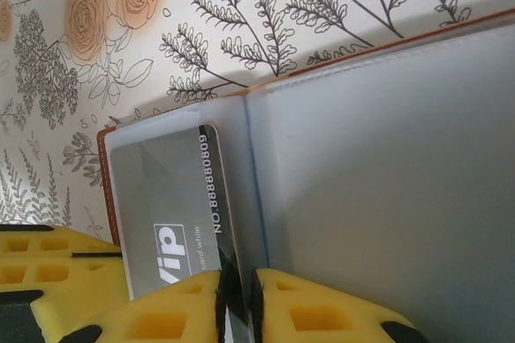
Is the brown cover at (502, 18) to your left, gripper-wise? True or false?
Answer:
False.
